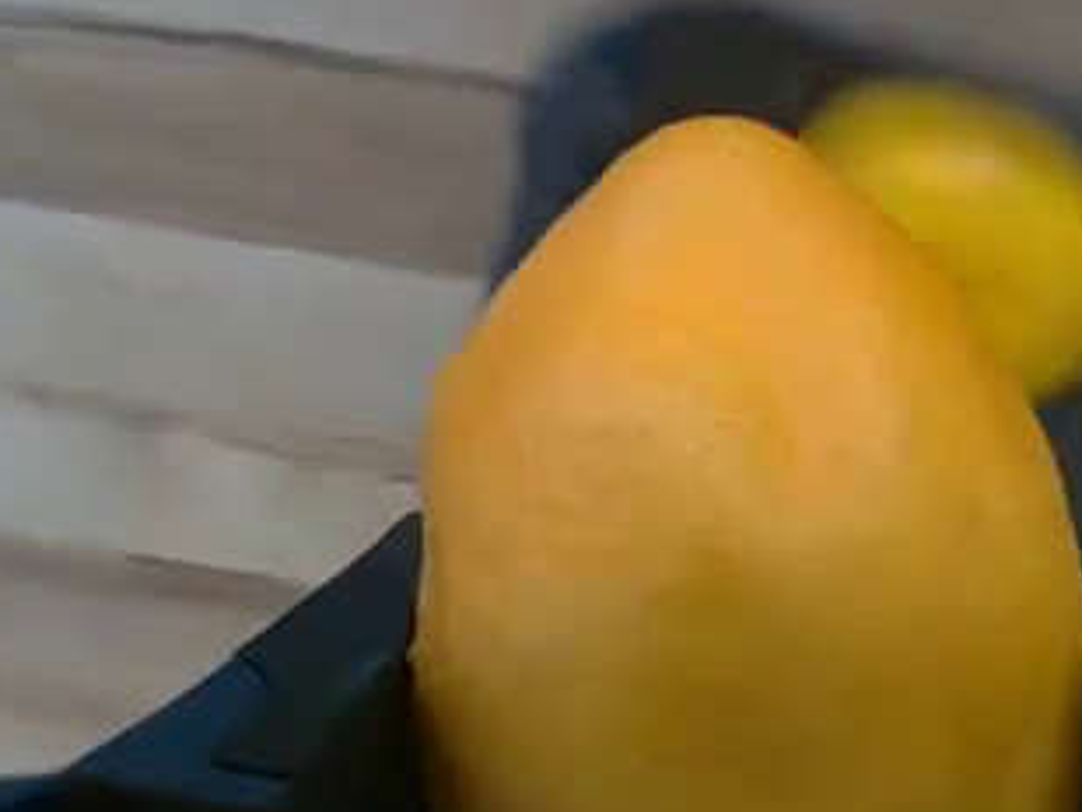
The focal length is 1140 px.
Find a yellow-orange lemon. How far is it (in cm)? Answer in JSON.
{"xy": [733, 526], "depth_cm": 7.2}
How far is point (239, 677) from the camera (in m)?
0.071
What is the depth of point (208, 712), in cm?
6.6
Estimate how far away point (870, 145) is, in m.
0.176
